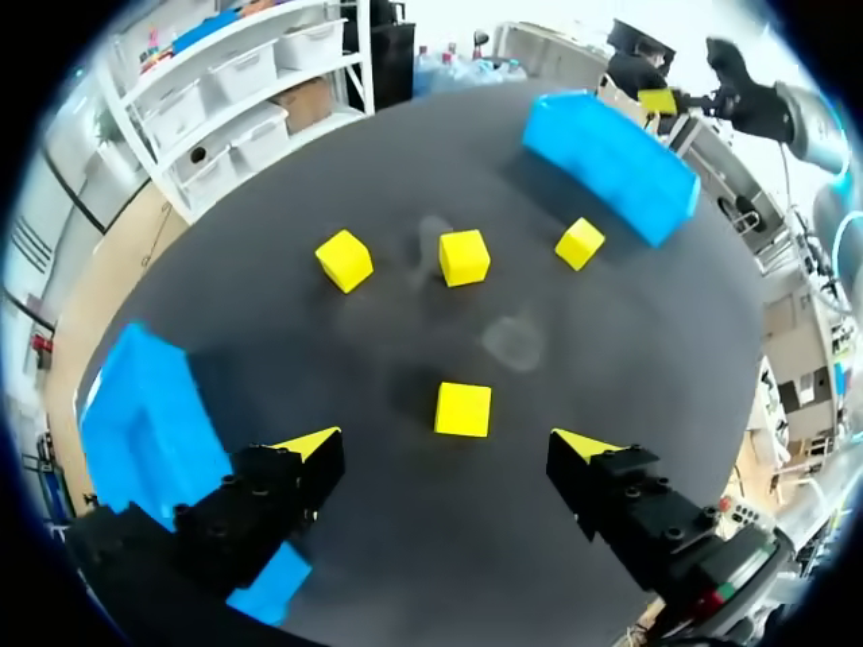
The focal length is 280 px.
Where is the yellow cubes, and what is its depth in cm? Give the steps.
Location: (464, 409)
Opposite edges: (437, 407), (489, 412)
Size in the image = √((489 − 437)² + (412 − 407)²) = 52 px
True size ≈ 3.1 cm
Distance = focal length × true size ÷ size in the image = 280 × 3.1 ÷ 52 = 16.7 cm
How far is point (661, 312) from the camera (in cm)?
23.6
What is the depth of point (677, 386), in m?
0.210
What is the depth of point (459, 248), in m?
0.200
